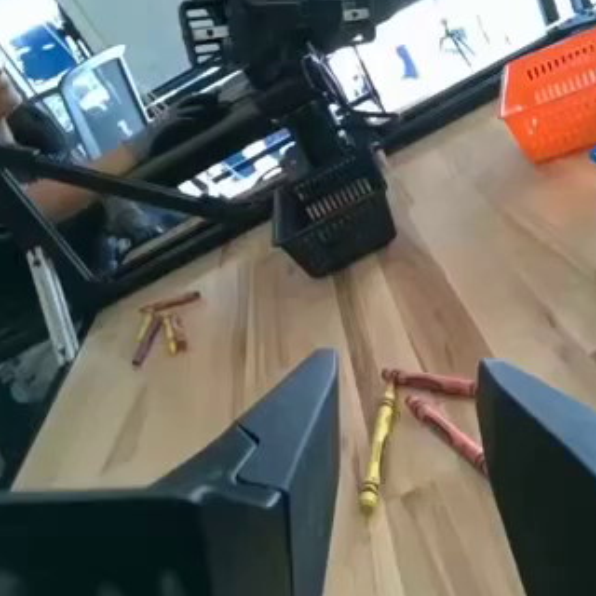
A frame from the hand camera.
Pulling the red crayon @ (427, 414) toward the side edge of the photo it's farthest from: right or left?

Left

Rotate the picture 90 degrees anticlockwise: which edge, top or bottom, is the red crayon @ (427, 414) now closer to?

Top

